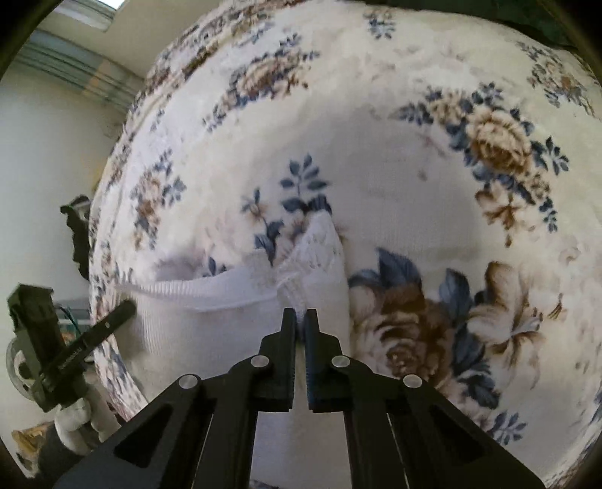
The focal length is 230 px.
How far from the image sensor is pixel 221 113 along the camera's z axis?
0.370 meters

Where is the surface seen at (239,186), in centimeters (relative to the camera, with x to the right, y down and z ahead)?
(-8.4, -9.9, 31.7)

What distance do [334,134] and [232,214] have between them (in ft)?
0.579

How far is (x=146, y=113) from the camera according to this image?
0.578 metres

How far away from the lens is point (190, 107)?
0.431m

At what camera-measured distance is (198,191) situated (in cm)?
35.3

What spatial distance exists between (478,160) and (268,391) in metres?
0.300

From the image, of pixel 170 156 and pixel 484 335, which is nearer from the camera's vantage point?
pixel 484 335

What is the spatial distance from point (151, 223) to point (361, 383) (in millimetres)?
477

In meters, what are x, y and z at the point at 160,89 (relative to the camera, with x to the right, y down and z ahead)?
(-0.503, -0.606, 0.576)

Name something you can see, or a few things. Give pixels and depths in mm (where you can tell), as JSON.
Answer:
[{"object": "pale wall", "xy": [45, 151]}, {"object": "blanket", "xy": [414, 151], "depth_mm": 227}]

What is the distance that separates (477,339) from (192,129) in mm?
585

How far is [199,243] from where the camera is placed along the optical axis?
1.087 feet

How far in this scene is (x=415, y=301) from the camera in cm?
20.8

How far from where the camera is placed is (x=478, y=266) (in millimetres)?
185

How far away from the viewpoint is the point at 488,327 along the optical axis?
0.560 feet

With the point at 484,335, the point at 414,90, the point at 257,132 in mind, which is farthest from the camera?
the point at 257,132

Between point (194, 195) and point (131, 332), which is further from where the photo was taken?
point (194, 195)
